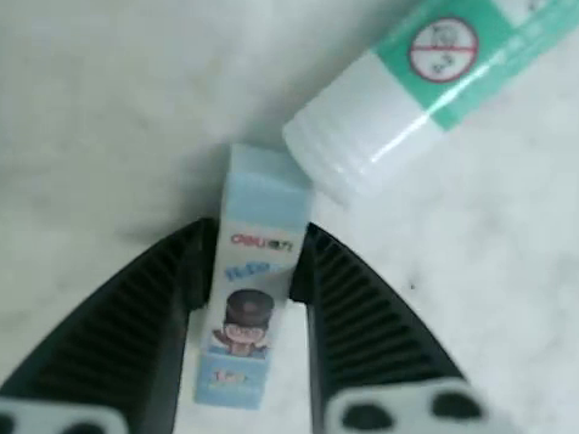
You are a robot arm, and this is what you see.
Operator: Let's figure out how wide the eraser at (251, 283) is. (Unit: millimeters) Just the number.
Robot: 18
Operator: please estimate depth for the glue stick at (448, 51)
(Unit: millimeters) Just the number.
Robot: 112
